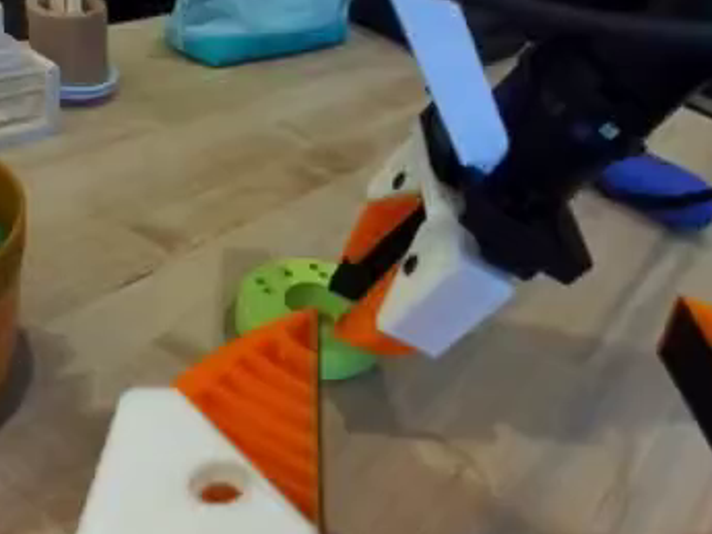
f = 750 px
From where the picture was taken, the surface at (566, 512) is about 0.368 m away.
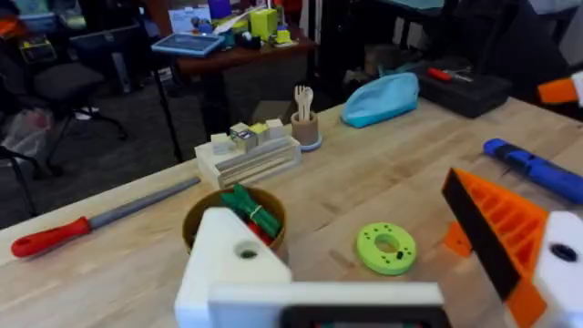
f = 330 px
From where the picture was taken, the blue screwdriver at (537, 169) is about 0.617 m away.
